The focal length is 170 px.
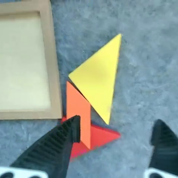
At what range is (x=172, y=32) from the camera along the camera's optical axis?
0.176m

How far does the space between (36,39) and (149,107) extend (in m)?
0.150

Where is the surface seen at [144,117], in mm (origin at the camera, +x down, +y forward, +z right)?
(34, 198, 64)

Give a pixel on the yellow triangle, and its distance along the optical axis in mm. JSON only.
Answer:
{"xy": [97, 80], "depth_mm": 191}

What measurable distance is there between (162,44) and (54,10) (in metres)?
0.121

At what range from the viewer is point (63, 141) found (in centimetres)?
9.9

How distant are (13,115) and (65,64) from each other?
92mm

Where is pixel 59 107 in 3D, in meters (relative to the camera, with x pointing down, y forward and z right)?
(0.022, 0.203, -0.036)

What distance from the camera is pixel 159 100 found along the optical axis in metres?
0.192

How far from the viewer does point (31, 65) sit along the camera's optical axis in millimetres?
197

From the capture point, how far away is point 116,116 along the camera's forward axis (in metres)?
0.201

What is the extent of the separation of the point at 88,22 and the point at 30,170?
154 mm

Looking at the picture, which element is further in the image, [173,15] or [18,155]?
[18,155]

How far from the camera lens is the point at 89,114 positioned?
0.197m

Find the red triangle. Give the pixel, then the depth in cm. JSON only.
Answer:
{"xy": [99, 137], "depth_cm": 20.2}

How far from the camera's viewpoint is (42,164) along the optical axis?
8.2cm

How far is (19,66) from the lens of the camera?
0.651 feet
